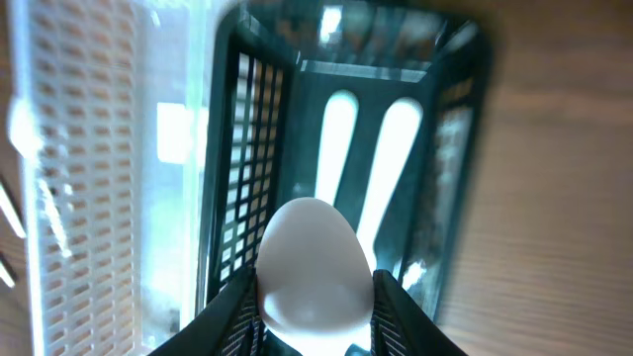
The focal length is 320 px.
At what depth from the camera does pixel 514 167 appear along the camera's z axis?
21.2 cm

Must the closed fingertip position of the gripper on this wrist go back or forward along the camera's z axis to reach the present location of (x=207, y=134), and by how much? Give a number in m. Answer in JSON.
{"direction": "forward", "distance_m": 0.068}

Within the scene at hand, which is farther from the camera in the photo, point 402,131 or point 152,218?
point 152,218

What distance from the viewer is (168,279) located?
28.8 cm

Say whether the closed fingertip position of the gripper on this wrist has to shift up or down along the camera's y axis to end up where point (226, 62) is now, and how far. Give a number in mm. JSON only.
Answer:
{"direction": "up", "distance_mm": 91}

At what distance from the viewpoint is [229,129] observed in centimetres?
17.1

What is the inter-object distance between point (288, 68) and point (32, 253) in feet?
0.674

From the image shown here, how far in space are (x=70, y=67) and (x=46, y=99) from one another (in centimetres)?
2.5

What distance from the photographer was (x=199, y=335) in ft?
0.205

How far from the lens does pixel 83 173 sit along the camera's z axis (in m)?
0.223

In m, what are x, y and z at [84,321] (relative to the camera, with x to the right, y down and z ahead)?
(-0.176, 0.112, 0.244)

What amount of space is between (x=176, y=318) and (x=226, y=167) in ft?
0.647

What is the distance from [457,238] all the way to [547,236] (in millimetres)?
57

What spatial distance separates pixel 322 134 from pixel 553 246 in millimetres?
173

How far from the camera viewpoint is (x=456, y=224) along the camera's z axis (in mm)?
226

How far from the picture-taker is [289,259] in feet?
0.294

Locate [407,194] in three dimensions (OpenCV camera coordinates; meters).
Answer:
(0.066, 0.012, 0.224)

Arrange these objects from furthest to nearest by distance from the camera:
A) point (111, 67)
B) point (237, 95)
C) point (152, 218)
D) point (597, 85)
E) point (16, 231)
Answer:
point (16, 231) > point (152, 218) > point (111, 67) > point (597, 85) > point (237, 95)

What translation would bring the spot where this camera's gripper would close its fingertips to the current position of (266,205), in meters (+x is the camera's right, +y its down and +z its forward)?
(-0.034, -0.014, 0.141)

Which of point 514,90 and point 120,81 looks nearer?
point 514,90

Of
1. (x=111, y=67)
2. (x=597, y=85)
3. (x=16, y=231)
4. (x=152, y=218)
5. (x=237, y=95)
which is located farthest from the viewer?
(x=16, y=231)

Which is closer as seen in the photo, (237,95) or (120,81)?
(237,95)

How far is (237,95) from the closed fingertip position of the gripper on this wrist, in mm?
118

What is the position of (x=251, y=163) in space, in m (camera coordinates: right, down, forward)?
(-0.039, -0.008, 0.201)

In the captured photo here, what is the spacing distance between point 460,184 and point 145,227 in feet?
0.864

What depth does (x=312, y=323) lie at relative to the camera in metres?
0.089

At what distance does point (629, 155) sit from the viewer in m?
0.196
